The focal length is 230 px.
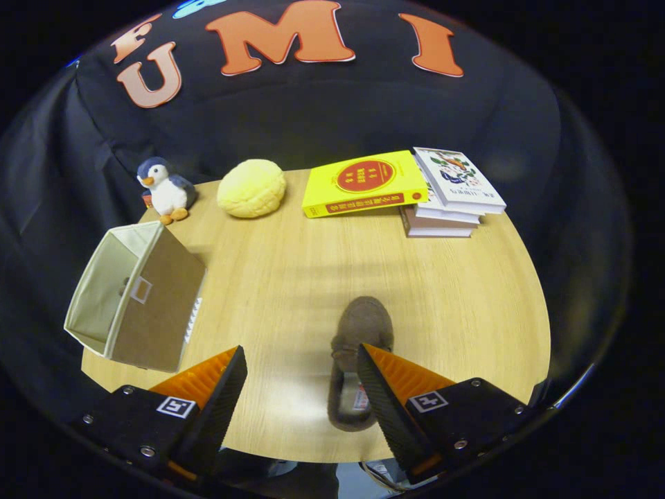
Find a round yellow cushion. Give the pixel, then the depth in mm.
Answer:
[251,188], 458 mm

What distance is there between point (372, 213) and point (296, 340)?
35.3 cm

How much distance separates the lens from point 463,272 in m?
0.399

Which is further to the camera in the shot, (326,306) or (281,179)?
(281,179)

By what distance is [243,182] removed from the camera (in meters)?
0.454

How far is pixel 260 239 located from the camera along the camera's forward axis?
491mm

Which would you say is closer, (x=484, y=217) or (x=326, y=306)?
(x=326, y=306)

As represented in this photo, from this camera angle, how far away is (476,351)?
0.984 feet

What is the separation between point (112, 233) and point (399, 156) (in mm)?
699

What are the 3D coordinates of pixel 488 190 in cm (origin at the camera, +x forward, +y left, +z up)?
(42.5, -37.0, 15.8)

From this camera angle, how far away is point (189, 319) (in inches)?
14.06

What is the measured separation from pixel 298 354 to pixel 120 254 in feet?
1.488

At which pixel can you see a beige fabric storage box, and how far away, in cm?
(137, 298), 23.1 cm

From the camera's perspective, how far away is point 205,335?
0.346 m

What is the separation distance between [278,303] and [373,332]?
19.0cm

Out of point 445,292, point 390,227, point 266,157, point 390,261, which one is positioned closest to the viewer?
point 445,292

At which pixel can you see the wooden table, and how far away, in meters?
[439,298], 0.373 meters

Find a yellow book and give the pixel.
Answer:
[364, 184]

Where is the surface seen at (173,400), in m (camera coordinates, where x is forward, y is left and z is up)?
(0.054, 0.061, -0.070)

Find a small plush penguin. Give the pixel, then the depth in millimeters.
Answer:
[165,188], 492 millimeters

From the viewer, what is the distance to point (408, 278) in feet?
1.325

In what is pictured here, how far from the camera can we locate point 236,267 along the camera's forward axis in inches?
17.53
